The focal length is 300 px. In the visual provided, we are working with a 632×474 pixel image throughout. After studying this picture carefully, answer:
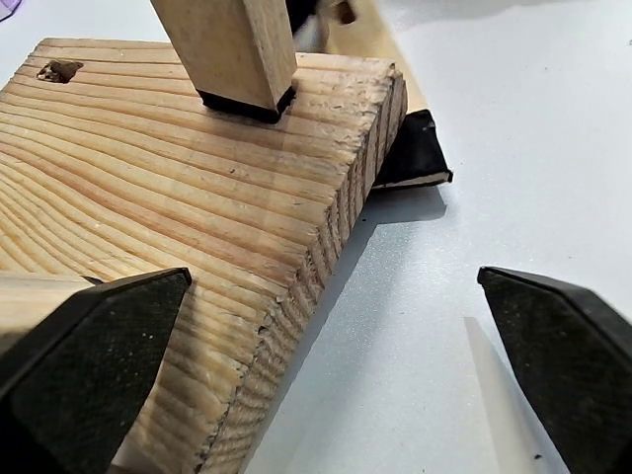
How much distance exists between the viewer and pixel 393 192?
0.136 metres

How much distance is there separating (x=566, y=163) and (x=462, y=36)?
109 mm

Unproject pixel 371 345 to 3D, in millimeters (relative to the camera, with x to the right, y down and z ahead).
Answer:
(18, 33, 111)

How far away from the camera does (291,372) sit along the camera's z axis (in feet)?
0.370

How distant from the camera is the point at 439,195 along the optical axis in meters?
0.131

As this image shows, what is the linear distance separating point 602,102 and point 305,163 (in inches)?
5.62

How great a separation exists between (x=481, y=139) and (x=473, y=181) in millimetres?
24

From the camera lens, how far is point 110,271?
99 mm

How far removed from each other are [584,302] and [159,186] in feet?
0.442

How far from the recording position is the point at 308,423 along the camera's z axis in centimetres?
10.4

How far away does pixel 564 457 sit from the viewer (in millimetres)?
64

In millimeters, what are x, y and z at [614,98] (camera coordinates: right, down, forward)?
(133, -72, 134)

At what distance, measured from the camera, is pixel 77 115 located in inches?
5.21

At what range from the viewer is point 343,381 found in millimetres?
108

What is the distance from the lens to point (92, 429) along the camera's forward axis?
5.8cm

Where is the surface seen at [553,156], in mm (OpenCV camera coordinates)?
(97, -42, 126)

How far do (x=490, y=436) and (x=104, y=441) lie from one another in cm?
10.1

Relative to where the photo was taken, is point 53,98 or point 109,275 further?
point 53,98

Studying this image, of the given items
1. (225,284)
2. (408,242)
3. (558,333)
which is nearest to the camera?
(558,333)

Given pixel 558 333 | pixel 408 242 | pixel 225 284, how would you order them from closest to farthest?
1. pixel 558 333
2. pixel 225 284
3. pixel 408 242

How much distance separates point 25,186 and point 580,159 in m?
0.233

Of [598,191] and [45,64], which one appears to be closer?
[598,191]

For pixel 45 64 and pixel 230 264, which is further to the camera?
pixel 45 64
